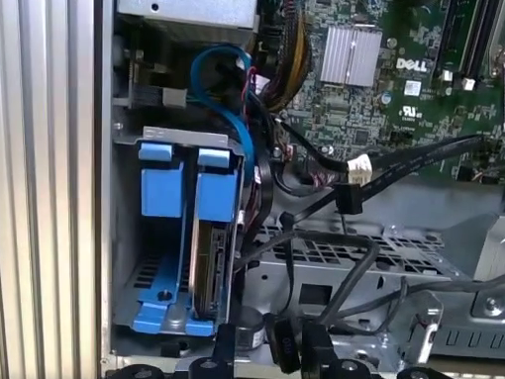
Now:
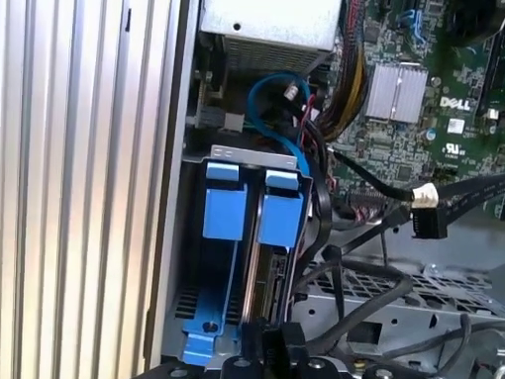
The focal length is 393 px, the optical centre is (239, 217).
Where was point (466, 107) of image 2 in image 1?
[423, 68]
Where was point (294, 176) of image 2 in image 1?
[226, 154]
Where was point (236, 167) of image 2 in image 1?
[168, 147]
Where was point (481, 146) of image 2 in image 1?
[438, 108]
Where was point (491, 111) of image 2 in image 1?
[445, 72]
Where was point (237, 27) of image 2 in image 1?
[155, 7]
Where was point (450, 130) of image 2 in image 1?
[406, 92]
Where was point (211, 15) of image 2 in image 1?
out of view
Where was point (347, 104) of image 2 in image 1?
[291, 74]
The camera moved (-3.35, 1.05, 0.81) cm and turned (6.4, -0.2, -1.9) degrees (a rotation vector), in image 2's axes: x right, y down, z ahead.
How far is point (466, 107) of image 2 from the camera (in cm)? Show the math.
Match in image 1: (423, 68)
Lens distortion: small
With the camera's turn undone = (423, 68) rotated by (-6.4, 0.2, 1.9) degrees = (422, 122)
Disparity in x = 422 - 466 = -44 px
Pixels from centre = 422 - 239 = 183 px
Depth = (focal length * move right - pixels from centre * move ahead) / disparity = (393 * (-3.35) - 183 * 0.81) / (-44) = (-1316.55 - 148.23) / (-44) = -1464.78 / (-44) = 33.3 cm
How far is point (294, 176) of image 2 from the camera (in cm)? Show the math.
Match in image 1: (226, 154)
Lens distortion: small
With the camera's turn undone = (226, 154) rotated by (-6.4, 0.2, 1.9) degrees = (229, 198)
Disparity in x = 229 - 294 = -65 px
Pixels from centre = 229 - 239 = -10 px
Depth = (focal length * move right - pixels from centre * move ahead) / disparity = (393 * (-3.35) - (-10) * 0.81) / (-65) = (-1316.55 - (-8.1)) / (-65) = -1308.45 / (-65) = 20.1 cm
